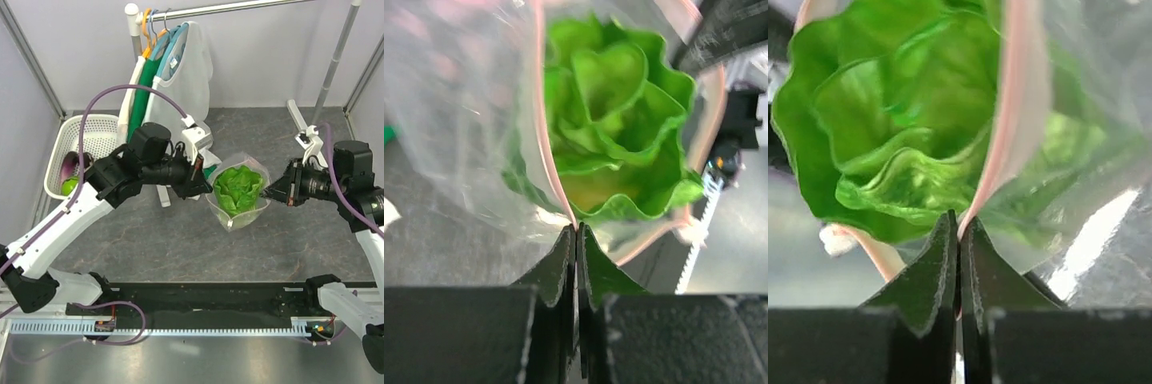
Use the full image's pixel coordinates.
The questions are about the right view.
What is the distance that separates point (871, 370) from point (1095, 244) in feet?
1.386

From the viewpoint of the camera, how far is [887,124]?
171 mm

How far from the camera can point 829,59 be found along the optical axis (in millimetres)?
184

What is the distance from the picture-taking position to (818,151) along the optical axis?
0.186 metres

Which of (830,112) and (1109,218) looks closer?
(830,112)

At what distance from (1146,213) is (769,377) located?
41.2cm

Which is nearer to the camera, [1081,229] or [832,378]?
[832,378]

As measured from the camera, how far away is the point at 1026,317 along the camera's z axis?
35mm

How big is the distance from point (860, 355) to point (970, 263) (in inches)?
2.81

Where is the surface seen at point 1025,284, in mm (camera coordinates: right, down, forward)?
(13, 18, 92)

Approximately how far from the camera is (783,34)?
0.200 m

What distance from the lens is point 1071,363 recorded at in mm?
33

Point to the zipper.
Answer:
[1008, 81]

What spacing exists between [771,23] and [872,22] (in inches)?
2.22

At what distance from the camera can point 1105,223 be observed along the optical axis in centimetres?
42.7

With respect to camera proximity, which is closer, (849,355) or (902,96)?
(849,355)

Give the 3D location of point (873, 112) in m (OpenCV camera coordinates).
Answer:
(-0.033, -0.030, 0.171)

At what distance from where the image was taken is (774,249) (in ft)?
2.602
